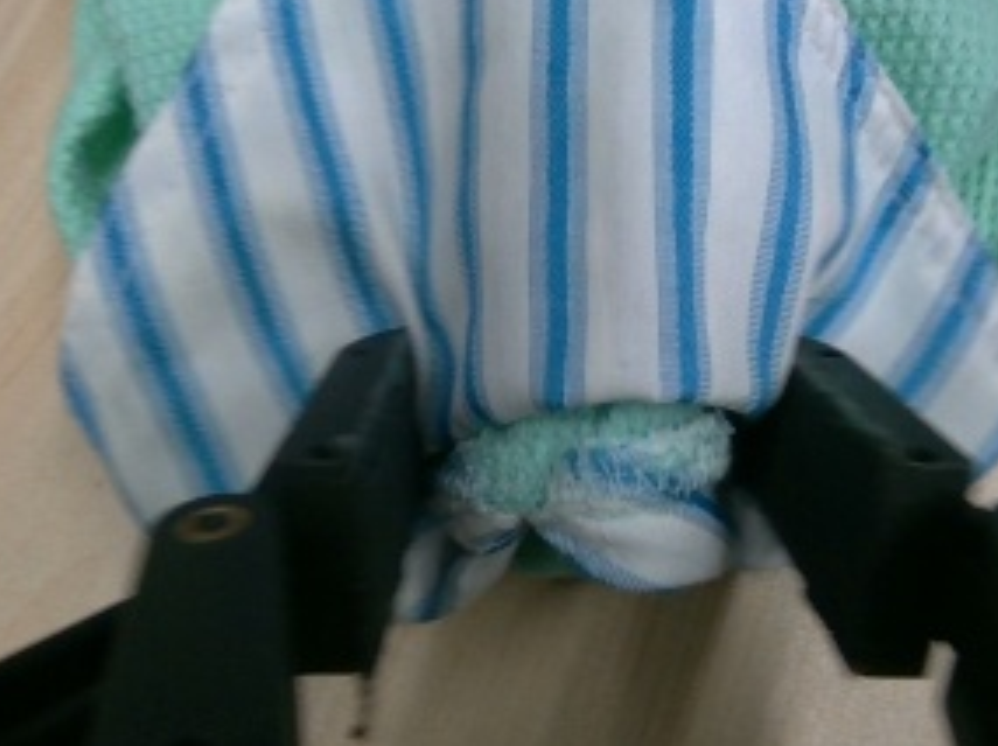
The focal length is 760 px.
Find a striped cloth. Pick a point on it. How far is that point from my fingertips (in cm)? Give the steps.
Where the fingertips would meet: at (583, 394), depth: about 11.4 cm
Striped cloth: at (537, 141), depth: about 7.7 cm
Ahead = object depth - fingertip depth = 7.7 - 11.4 = -3.7 cm
Right of the fingertips: about -0.8 cm
Down from the fingertips: about -2.8 cm
Total distance = sqrt(ahead^2 + right^2 + down^2) = sqrt((-3.7)^2 + (-0.8)^2 + (-2.8)^2) = 4.7 cm
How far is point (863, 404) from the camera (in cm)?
7.2
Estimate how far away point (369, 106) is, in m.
0.086
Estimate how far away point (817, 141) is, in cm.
8.0
